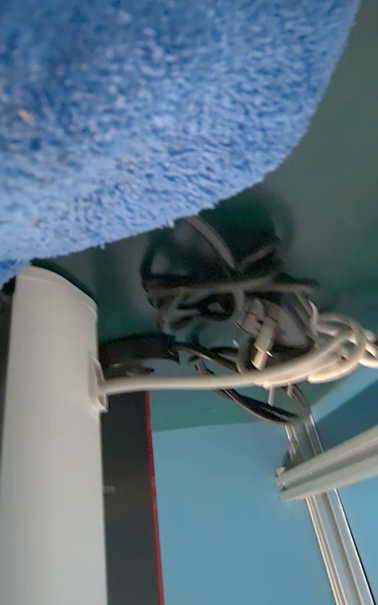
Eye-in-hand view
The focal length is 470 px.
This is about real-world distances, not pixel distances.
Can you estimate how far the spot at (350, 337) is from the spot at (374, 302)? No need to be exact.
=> around 31 millimetres
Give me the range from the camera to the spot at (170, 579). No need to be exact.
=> around 726 millimetres
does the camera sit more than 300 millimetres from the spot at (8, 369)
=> no
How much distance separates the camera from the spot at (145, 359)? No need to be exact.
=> around 351 millimetres
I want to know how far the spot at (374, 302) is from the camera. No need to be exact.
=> around 347 millimetres
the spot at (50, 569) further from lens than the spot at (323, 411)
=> no
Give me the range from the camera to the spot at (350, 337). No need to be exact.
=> around 341 millimetres
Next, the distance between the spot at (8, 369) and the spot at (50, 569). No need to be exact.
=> around 78 millimetres
